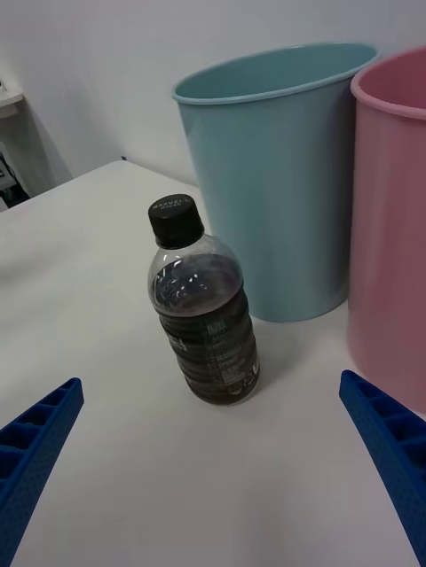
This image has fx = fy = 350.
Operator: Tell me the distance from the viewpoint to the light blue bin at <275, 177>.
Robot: About 258 millimetres.
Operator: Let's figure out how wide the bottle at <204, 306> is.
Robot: About 63 millimetres.
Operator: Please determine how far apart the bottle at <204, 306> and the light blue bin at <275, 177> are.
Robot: About 112 millimetres.
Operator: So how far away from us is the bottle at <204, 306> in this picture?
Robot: About 226 millimetres.
